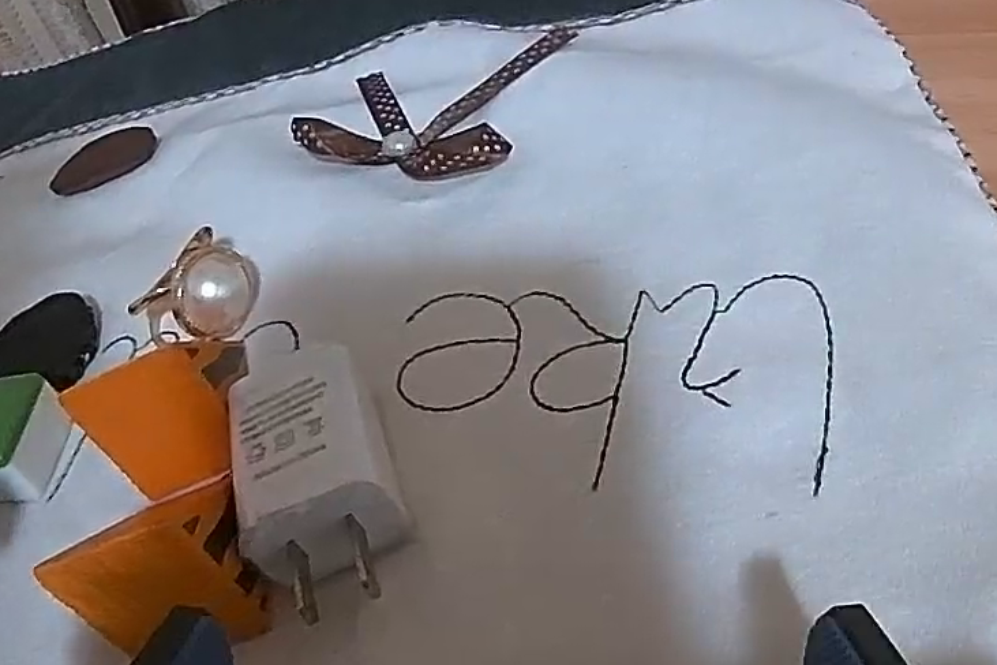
Is the white plastic power adapter over 1 centimeter wide? -> yes
camera fixed. does the white plastic power adapter move left or right to get centred horizontally? -> right
